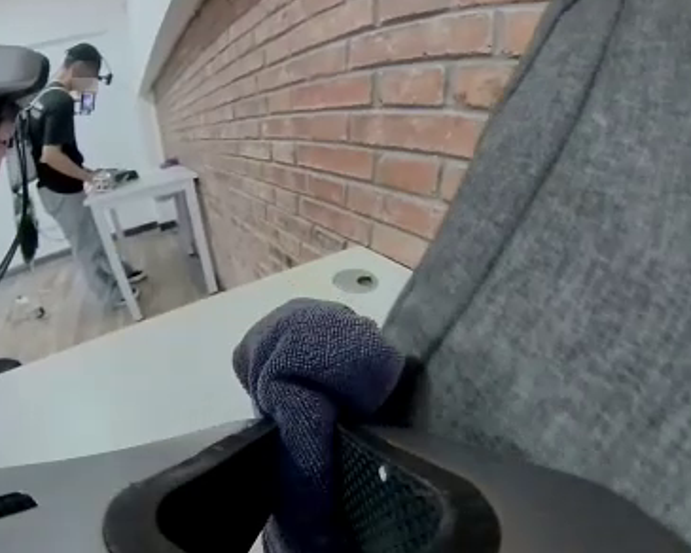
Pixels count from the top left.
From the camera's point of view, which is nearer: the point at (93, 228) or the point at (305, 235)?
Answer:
The point at (305, 235)
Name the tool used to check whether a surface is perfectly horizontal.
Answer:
A spirit level
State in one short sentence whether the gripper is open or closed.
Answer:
The gripper is closed on the cloth between its jaws.
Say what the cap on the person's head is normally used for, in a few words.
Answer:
Covering and shading the head
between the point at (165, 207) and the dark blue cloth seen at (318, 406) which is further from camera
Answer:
The point at (165, 207)
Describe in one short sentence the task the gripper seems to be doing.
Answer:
The gripper seems to be picking up or moving a dark blue cloth, perhaps to wipe the white table.
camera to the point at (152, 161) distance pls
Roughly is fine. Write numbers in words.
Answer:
Two thousand three hundred ninety-eight millimetres
